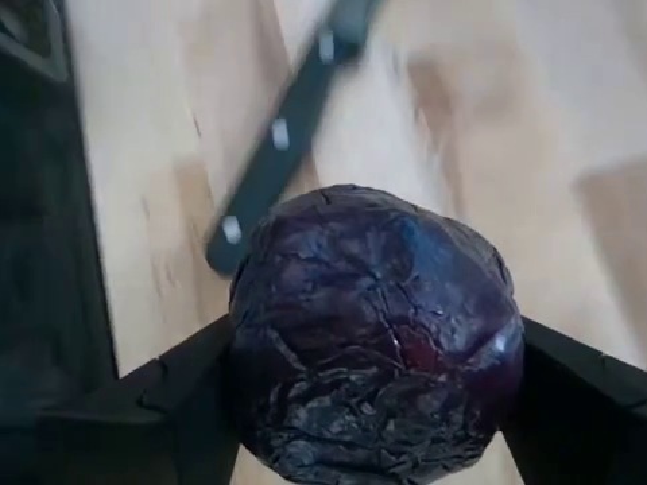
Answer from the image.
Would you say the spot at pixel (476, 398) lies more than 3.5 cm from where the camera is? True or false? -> True.
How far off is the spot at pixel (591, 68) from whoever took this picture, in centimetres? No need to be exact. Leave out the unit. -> 16
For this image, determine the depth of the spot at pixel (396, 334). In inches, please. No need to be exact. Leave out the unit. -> 3
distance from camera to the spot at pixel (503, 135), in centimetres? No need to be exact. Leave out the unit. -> 16
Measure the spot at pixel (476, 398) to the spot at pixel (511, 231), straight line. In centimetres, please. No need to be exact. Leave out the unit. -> 10
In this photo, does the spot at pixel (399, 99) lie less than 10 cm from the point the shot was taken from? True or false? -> False.
